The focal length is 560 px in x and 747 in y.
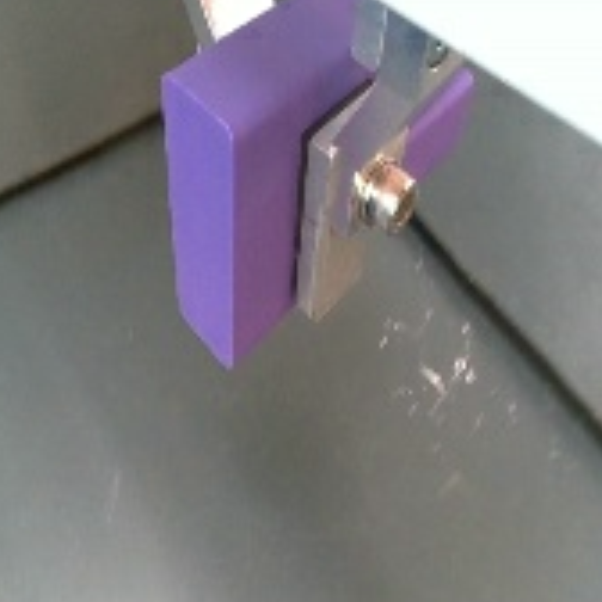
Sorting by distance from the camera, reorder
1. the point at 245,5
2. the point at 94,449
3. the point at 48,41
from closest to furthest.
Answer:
the point at 245,5 < the point at 94,449 < the point at 48,41

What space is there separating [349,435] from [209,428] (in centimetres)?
5.8

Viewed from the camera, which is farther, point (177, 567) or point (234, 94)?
point (177, 567)

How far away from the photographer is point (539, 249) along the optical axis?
258mm

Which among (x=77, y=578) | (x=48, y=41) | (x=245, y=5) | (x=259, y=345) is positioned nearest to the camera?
(x=245, y=5)

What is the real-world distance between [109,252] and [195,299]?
0.141 meters

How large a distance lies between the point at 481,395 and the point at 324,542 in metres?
0.089

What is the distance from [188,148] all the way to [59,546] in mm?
135

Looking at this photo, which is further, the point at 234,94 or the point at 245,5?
the point at 245,5

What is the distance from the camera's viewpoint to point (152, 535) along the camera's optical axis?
0.659ft

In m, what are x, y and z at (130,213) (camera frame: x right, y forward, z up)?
(-0.085, 0.277, 0.033)

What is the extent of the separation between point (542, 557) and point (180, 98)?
0.615 feet

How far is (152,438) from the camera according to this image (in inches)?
8.65

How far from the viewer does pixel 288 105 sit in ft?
0.383

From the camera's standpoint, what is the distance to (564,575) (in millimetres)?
215

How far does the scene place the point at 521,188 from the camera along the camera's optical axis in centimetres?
26.5

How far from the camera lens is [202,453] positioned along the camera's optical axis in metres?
0.220

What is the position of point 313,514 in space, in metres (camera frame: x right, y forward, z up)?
(0.005, 0.213, -0.062)

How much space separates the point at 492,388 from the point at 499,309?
0.029 m

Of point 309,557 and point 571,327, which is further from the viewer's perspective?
point 571,327

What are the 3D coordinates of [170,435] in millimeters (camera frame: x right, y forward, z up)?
(-53, 221, -41)

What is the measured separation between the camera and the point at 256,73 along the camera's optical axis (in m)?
0.118

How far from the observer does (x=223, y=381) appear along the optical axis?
0.237 meters
